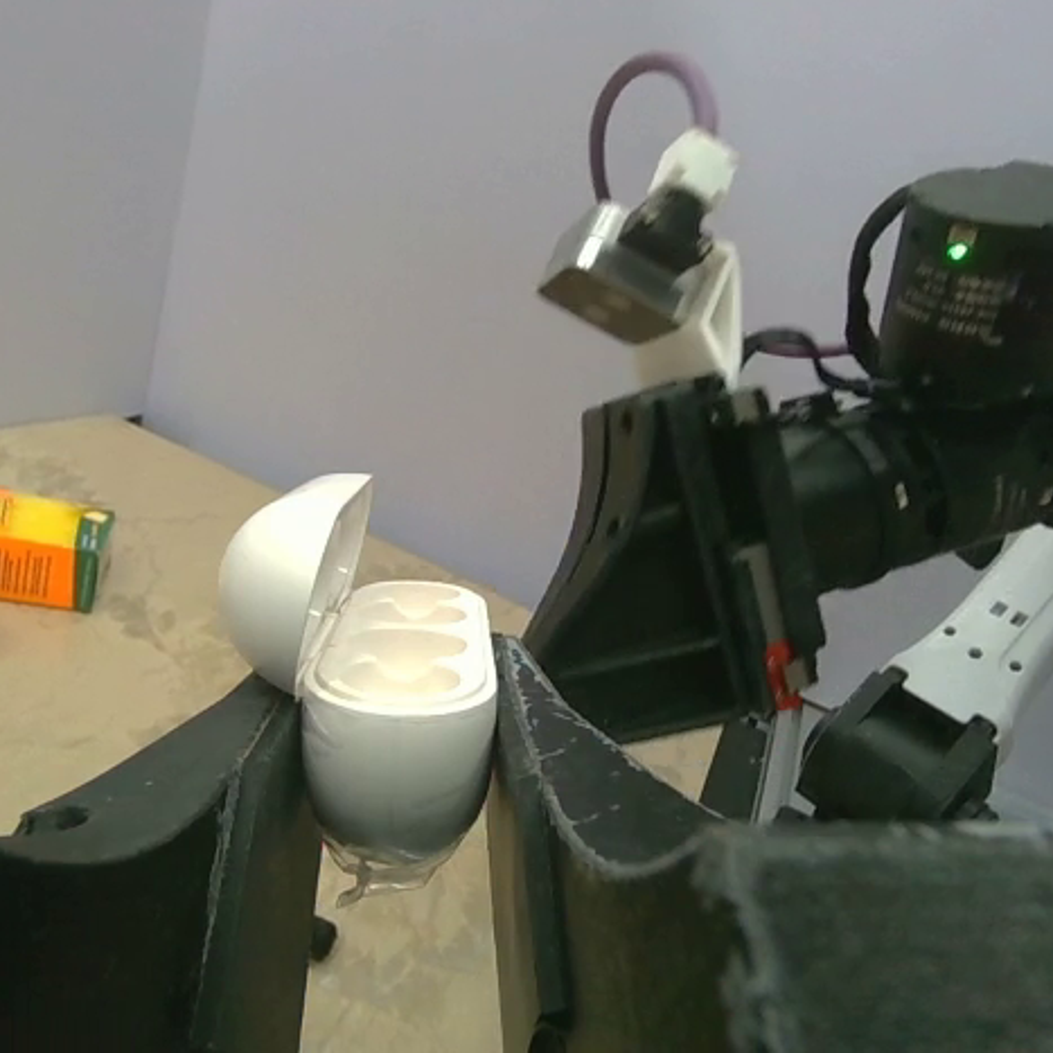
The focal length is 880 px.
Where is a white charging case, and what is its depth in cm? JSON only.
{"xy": [388, 668], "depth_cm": 11.0}
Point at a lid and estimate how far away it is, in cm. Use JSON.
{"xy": [289, 567], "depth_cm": 10.4}
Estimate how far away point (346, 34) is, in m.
0.809
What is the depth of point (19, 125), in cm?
72.7
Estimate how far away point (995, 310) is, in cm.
24.1
